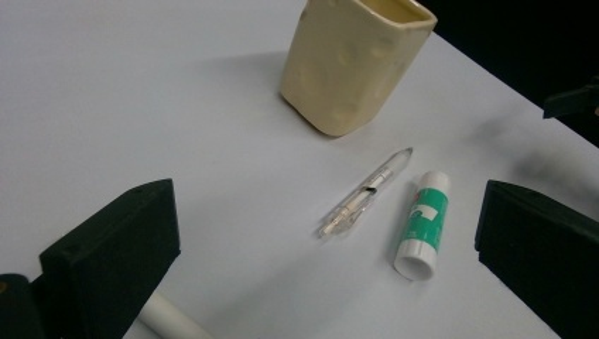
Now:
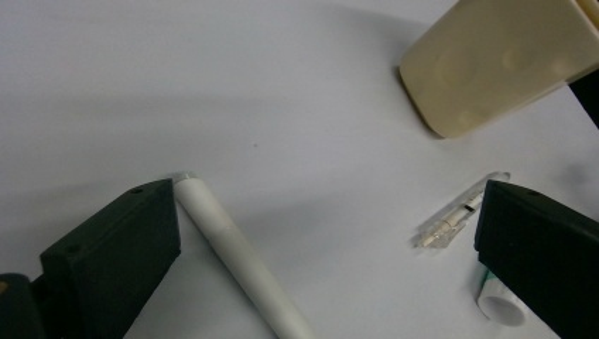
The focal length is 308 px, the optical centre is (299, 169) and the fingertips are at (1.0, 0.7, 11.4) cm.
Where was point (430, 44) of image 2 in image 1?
[290, 65]
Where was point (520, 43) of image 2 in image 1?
[342, 42]
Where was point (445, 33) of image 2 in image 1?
[296, 52]
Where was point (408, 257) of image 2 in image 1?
[314, 248]
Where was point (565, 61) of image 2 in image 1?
[378, 45]
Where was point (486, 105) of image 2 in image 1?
[348, 98]
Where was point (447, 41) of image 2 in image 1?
[299, 58]
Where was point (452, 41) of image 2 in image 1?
[302, 57]
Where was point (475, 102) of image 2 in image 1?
[338, 99]
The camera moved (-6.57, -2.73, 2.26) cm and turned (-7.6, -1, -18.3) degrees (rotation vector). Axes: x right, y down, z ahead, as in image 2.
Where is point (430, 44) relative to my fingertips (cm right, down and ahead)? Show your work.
Match in image 1: (290, 65)
Lens distortion: small
Without the rotation = (290, 65) rotated by (7.6, 1, 18.3) degrees = (337, 21)
Disparity in x = 337 − 430 = -93 px
Pixels from centre = 337 − 299 = 38 px
Depth = (focal length × move right − pixels from centre × move ahead) ÷ disparity = (308 × (-6.57) − 38 × 2.26) ÷ (-93) = (-2023.56 − 85.88) ÷ (-93) = -2109.44 ÷ (-93) = 22.7 cm
Right of the camera = (x − centre x) × depth ÷ focal length = (430 − 299) × 22.7 ÷ 308 = 9.7 cm
Down from the camera = (y − centre y) × depth ÷ focal length = (44 − 169) × 22.7 ÷ 308 = -9.2 cm
From the fingertips = (right, down, depth) − fingertips = (9.7, -9.2, 22.7) − (1.0, 0.7, 11.4) = (8.7, -9.9, 11.3) cm
Between the fingers? no
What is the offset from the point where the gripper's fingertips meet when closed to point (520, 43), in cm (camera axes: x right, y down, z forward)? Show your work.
Match in image 1: (342, 42)
Lens distortion: small
Without the rotation = (342, 42) rotated by (7.6, 1, 18.3) degrees = (397, 14)
Disparity in x = 397 − 520 = -123 px
Pixels from centre = 397 − 299 = 98 px
Depth = (focal length × move right − pixels from centre × move ahead) ÷ disparity = (308 × (-6.57) − 98 × 2.26) ÷ (-123) = (-2023.56 − 221.48) ÷ (-123) = -2245.04 ÷ (-123) = 18.3 cm
Right of the camera ≈ 13.3 cm
Down from the camera ≈ -7.6 cm
From the fingertips = (right, down, depth) − fingertips = (13.3, -7.6, 18.3) − (1.0, 0.7, 11.4) = (12.3, -8.3, 6.9) cm
Between the fingers? no
